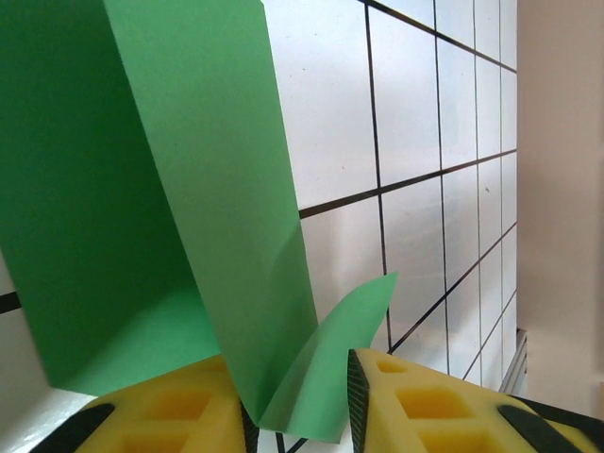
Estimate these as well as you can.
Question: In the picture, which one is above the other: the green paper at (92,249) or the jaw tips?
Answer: In the picture, the green paper at (92,249) is above the jaw tips.

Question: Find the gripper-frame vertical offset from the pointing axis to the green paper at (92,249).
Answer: Move 0.026 m up.

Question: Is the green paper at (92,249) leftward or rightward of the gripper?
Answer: Left for the green paper at (92,249).

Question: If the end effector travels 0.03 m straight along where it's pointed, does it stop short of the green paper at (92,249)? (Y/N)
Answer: N

